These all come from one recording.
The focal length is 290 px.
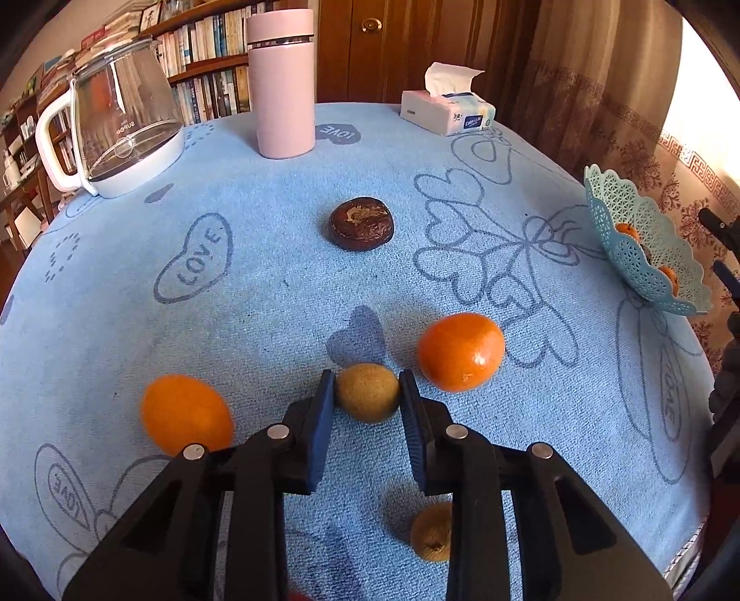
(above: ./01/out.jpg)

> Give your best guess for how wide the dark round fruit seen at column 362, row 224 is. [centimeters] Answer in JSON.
{"value_cm": 4.0}
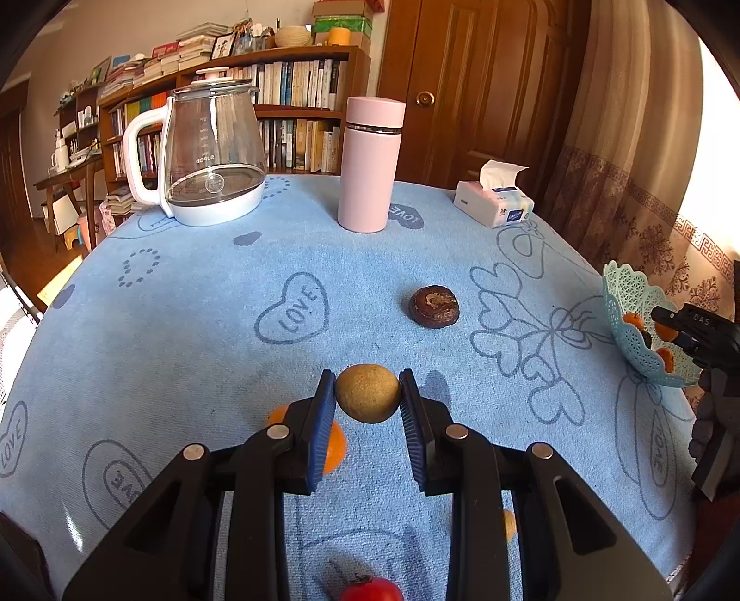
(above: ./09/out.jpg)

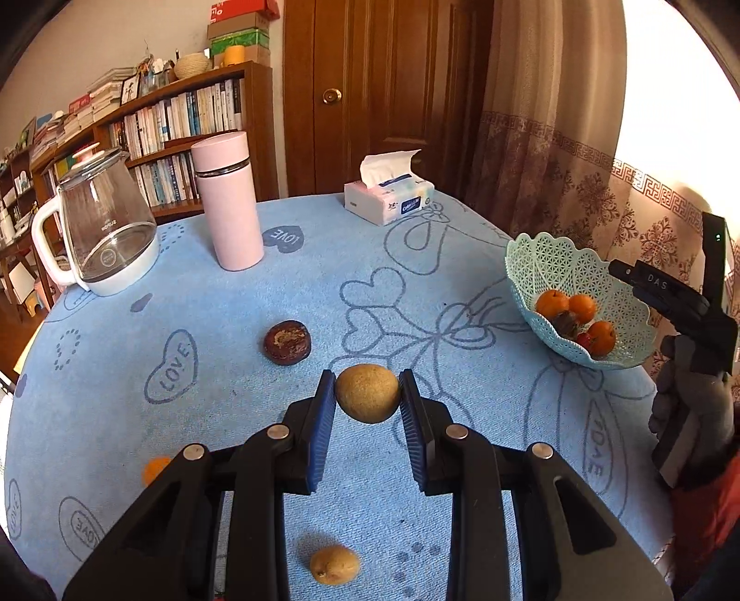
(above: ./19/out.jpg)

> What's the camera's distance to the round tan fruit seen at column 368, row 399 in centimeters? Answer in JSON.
{"value_cm": 10.4}
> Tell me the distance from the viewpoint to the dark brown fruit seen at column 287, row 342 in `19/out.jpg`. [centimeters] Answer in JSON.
{"value_cm": 22.2}
